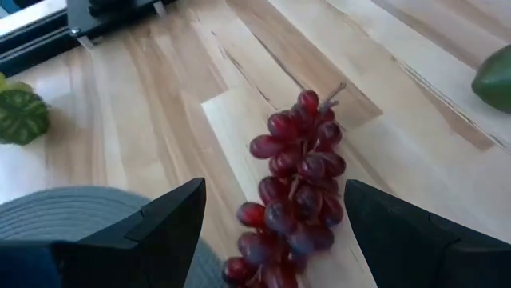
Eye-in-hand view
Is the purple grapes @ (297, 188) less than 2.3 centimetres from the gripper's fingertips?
no
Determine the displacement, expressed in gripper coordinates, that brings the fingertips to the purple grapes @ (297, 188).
right 1.4 centimetres, down 2.3 centimetres, forward 4.3 centimetres
